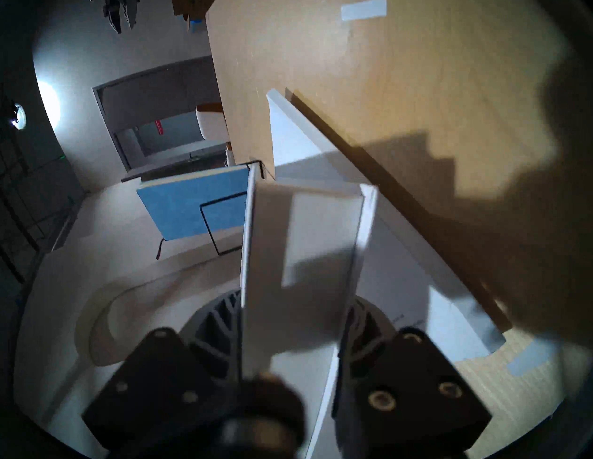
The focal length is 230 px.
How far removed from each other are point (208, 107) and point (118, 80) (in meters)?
2.009

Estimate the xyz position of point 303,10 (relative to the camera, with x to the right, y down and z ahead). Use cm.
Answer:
(0.7, -18.9, 16.7)

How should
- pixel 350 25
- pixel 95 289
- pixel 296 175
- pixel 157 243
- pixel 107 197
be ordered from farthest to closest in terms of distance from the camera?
pixel 107 197, pixel 157 243, pixel 95 289, pixel 296 175, pixel 350 25

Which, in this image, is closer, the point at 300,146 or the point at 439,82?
the point at 439,82

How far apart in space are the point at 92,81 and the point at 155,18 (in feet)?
4.345

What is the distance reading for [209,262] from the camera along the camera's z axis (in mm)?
2013

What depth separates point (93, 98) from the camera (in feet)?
9.040

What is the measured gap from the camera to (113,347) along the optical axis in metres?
1.432

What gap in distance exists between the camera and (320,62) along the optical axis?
7.00 inches

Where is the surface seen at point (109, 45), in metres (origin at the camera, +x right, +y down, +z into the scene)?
(-2.713, -2.674, 2.436)

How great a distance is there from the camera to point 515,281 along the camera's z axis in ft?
0.311

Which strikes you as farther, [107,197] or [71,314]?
[107,197]

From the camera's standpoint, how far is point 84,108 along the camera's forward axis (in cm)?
276.7

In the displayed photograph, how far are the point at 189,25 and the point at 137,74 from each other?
1.051m

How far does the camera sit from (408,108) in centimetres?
12.3

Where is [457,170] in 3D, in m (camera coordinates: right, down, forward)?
(0.083, -0.030, 0.109)

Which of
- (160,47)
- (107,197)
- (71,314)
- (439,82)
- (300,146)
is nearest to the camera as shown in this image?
(439,82)

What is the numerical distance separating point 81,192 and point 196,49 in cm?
311.6

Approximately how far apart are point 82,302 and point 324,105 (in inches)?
89.90

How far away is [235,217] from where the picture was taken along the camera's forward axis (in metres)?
0.487

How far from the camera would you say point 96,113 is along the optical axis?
290.4 centimetres

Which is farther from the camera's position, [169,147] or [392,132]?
[169,147]

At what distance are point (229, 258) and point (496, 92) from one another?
209.3cm
